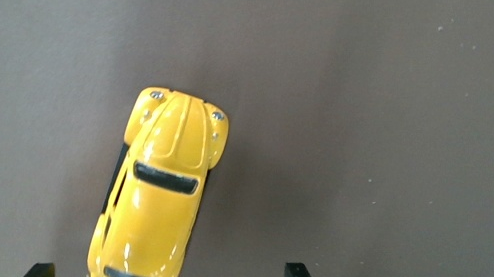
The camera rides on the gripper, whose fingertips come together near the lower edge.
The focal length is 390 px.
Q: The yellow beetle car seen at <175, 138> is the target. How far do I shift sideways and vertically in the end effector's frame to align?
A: 0.001 meters to the right; 0.054 meters up
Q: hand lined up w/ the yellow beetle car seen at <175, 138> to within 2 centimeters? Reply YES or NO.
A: NO
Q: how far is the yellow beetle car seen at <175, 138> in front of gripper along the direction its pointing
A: 0.016 meters
